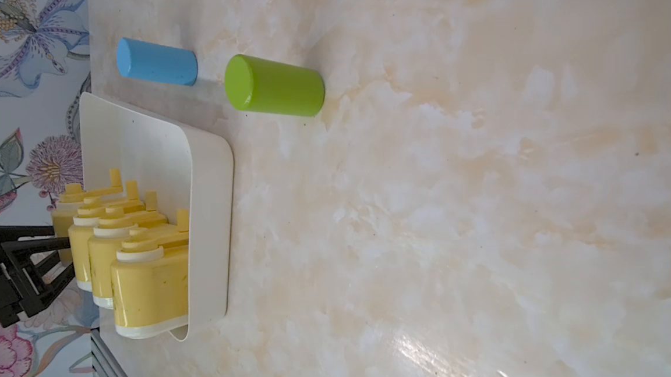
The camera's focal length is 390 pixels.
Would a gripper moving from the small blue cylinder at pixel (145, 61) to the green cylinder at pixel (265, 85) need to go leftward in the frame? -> no
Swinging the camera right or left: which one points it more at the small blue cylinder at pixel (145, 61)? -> left
